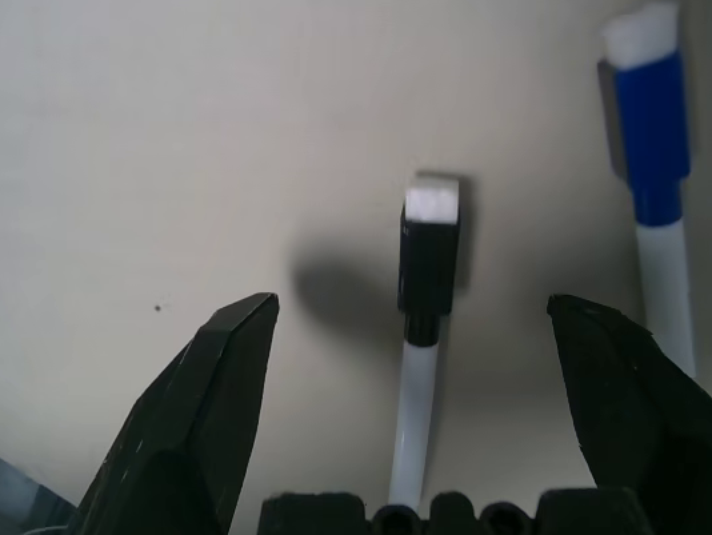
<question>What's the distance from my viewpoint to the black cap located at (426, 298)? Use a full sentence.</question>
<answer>The black cap located at (426, 298) sits 12.1 centimetres from the camera.</answer>
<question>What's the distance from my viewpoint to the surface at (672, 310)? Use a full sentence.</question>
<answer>The surface at (672, 310) sits 11.9 centimetres from the camera.</answer>
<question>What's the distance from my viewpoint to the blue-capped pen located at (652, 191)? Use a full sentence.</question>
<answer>The blue-capped pen located at (652, 191) sits 10.2 centimetres from the camera.</answer>
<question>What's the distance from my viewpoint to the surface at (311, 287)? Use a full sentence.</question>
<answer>The surface at (311, 287) sits 13.3 centimetres from the camera.</answer>
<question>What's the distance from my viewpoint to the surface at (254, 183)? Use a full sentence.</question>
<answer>The surface at (254, 183) sits 12.1 centimetres from the camera.</answer>
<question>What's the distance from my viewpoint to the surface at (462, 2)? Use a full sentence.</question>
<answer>The surface at (462, 2) sits 9.7 centimetres from the camera.</answer>
